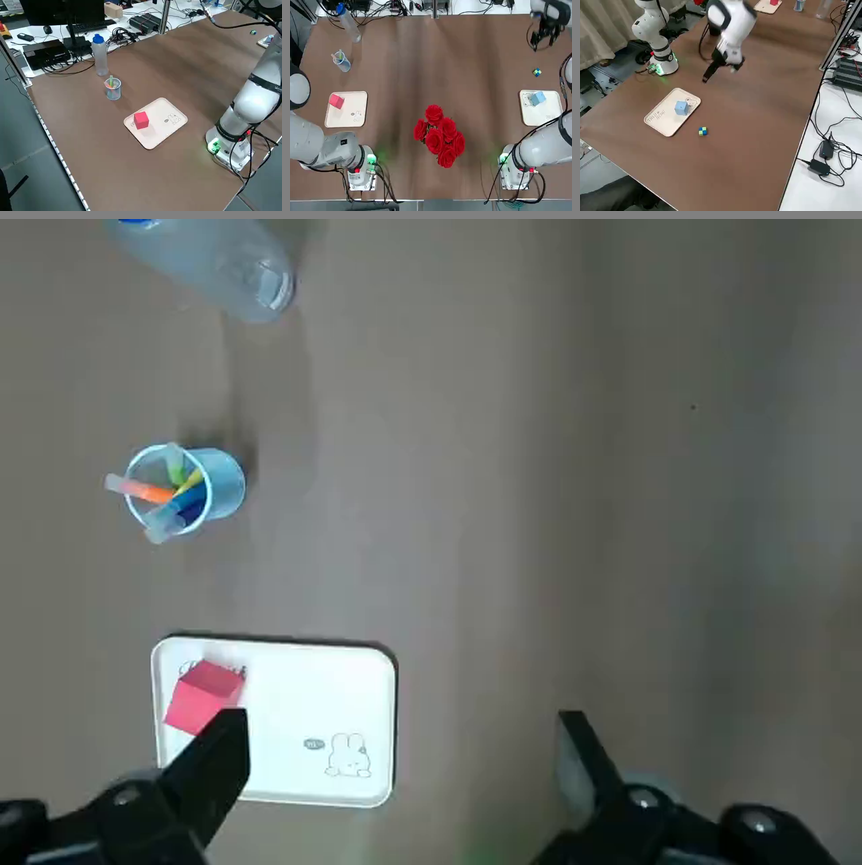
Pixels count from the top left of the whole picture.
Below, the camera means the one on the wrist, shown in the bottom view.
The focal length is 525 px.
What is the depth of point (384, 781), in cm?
67.7
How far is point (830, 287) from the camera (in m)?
0.546
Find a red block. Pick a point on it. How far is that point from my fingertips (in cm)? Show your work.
Where the fingertips would meet: pixel (405, 719), depth ≈ 15.6 cm
Red block: pixel (204, 698), depth ≈ 60.4 cm
Ahead = object depth - fingertip depth = 60.4 - 15.6 = 44.8 cm
Right of the fingertips ≈ -25.8 cm
Down from the fingertips ≈ 12.3 cm
Total distance = √(ahead² + right² + down²) = √(44.8² + (-25.8)² + 12.3²) = 53.1 cm
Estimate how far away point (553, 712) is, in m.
0.650
